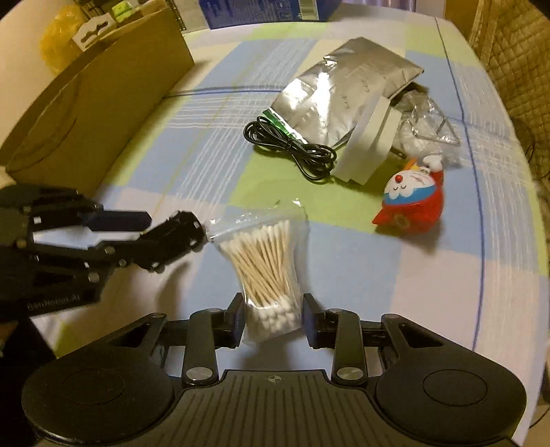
Query: In this picture, how far from the camera is the surface at (122, 40) in inches? Digits only.
Result: 8.5
Query: In this picture, how far from the camera is the surface at (356, 352) in inches? Digits only.
Result: 2.6
Query: In this picture, how far from the camera is the surface at (188, 53) in inches? Digits only.
Result: 13.4
